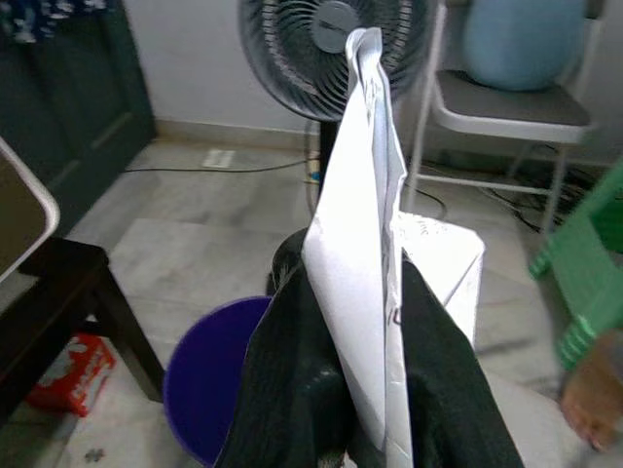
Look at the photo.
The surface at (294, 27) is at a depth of 0.53 meters.
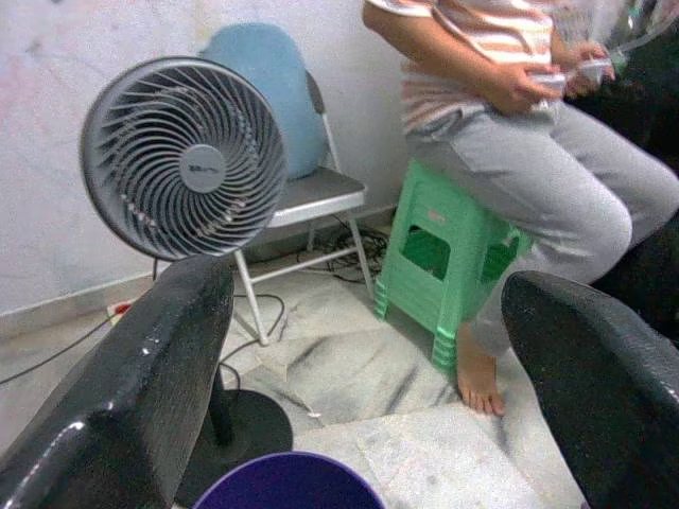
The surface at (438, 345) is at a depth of 1.12 meters.
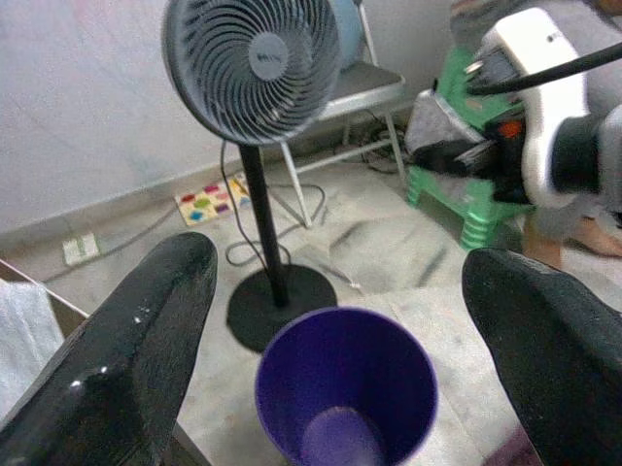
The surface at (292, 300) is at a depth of 1.01 meters.
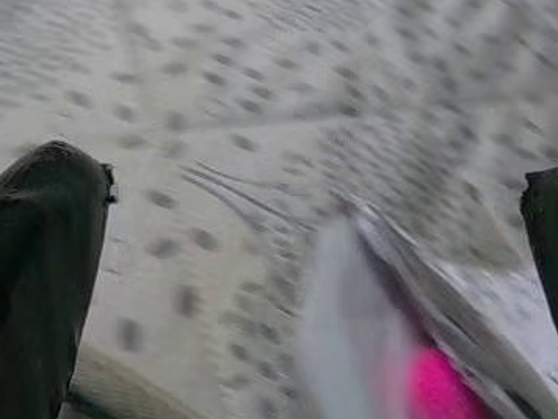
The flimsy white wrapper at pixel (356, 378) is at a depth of 0.16 meters.
